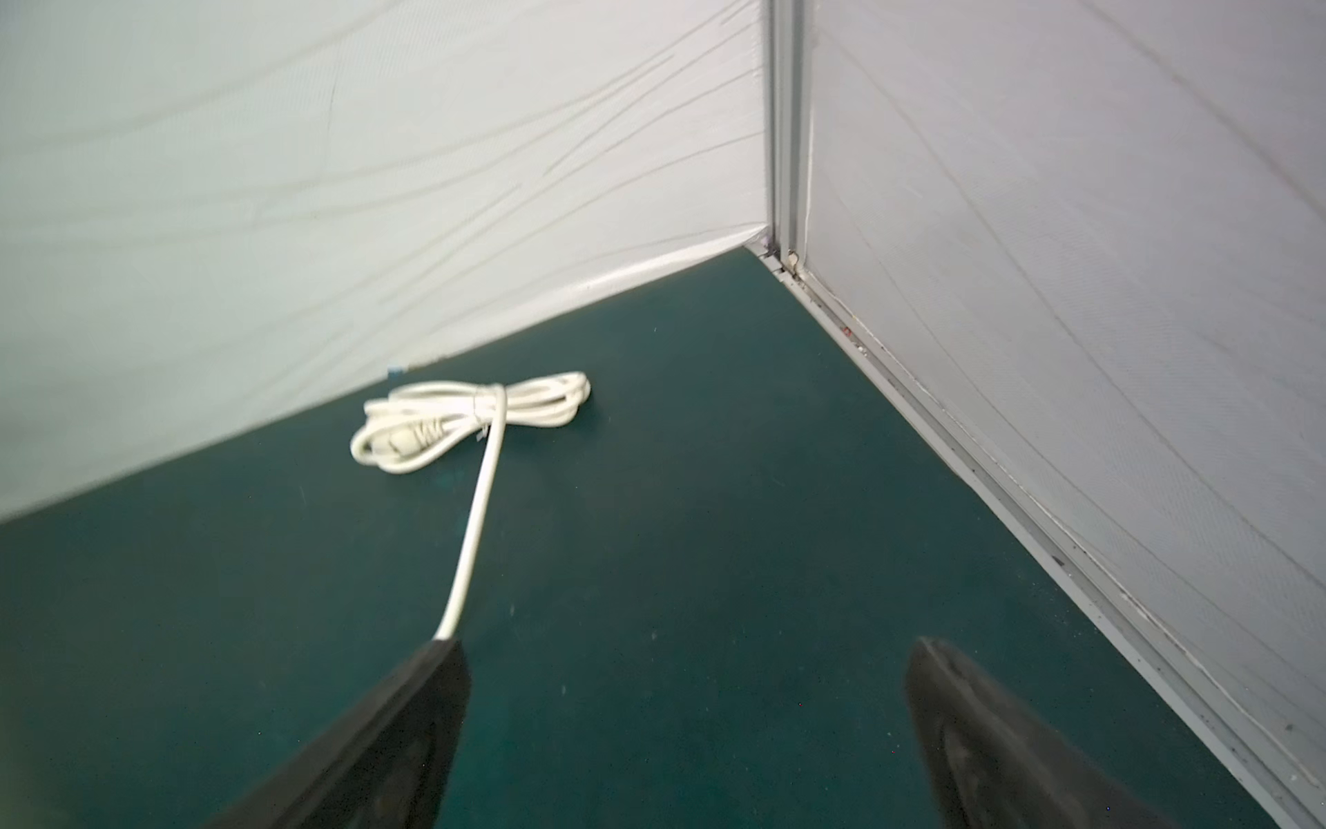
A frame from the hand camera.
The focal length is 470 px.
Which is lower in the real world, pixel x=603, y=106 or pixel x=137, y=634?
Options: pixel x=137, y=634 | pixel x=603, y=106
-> pixel x=137, y=634
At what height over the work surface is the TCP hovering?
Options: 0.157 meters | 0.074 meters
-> 0.157 meters
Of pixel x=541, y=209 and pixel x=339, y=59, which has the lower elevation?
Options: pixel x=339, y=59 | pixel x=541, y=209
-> pixel x=541, y=209
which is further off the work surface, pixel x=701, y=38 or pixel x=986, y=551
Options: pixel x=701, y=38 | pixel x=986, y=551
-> pixel x=701, y=38
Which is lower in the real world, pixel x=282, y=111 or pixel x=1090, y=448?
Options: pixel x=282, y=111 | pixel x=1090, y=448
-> pixel x=1090, y=448
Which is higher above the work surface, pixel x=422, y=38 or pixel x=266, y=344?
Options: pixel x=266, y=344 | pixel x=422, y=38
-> pixel x=422, y=38
